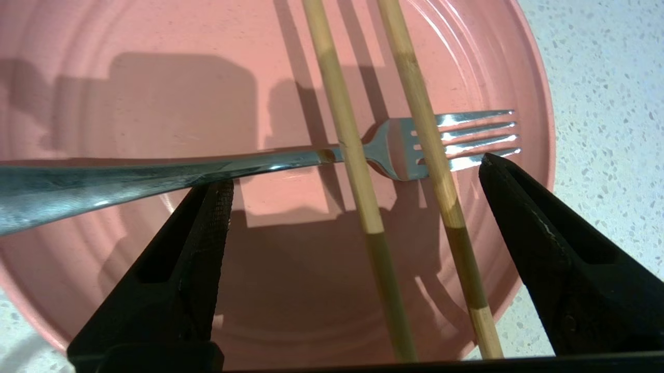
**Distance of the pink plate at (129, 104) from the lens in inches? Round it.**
5 inches

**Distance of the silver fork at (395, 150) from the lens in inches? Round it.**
6 inches

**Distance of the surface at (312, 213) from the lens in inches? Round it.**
5 inches

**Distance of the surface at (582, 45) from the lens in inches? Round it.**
8 inches

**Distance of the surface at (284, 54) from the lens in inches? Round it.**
5 inches

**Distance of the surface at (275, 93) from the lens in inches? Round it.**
5 inches

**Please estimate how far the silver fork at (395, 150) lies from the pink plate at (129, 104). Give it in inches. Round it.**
4 inches

